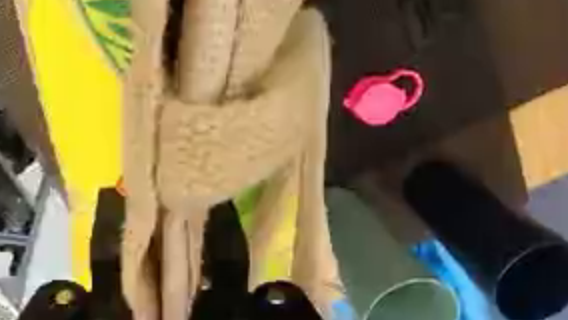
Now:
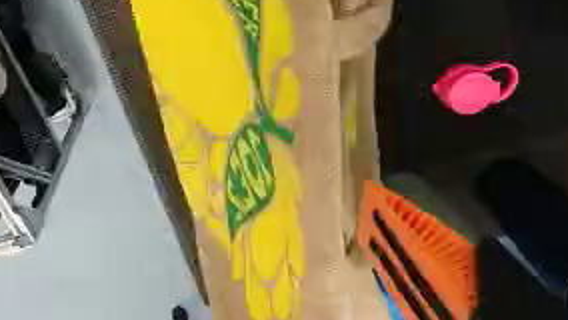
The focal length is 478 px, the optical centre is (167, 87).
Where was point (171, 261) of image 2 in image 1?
hidden
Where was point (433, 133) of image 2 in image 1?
[353, 145]
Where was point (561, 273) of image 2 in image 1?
[489, 272]
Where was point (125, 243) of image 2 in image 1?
hidden
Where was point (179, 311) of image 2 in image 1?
out of view
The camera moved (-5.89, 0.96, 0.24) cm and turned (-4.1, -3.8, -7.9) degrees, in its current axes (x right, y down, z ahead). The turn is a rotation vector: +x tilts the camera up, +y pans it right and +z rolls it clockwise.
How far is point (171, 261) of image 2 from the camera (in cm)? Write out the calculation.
In image 1: hidden, so can't triangulate
Depth ≈ 140.8 cm
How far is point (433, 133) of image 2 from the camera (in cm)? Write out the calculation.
In image 1: (353, 145)
Lens distortion: small
Corrected for the turn = (353, 145) rotated by (4.1, 3.8, 7.9) degrees = (381, 139)
Parallax in x = 381 - 433 = -52 px
Pixels from centre = 381 - 167 = 214 px
Depth = (focal length × move right - pixels from centre × move ahead) / parallax = (478 × (-5.89) - 214 × 0.24) / (-52) = (-2815.42 - 51.36) / (-52) = -2866.78 / (-52) = 55.1 cm
